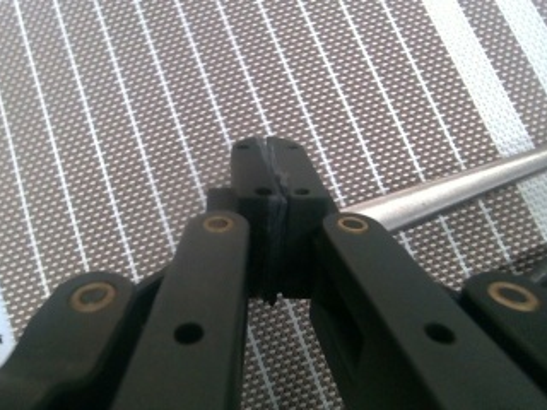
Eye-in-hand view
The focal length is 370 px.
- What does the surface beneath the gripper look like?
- Brownish-grey woven material with white stripes
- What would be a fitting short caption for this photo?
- Black gripper at a metal rod
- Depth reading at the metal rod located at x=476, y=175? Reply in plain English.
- It's roughly 11.3 centimetres from the lens.
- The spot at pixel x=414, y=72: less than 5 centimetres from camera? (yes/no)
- No.
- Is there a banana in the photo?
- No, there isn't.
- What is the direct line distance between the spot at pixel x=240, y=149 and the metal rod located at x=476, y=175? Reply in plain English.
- Looks like 6.9 centimetres.
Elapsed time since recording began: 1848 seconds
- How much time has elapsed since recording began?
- 1848 seconds have elapsed since recording began.
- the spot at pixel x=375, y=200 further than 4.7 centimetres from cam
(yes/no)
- Yes.
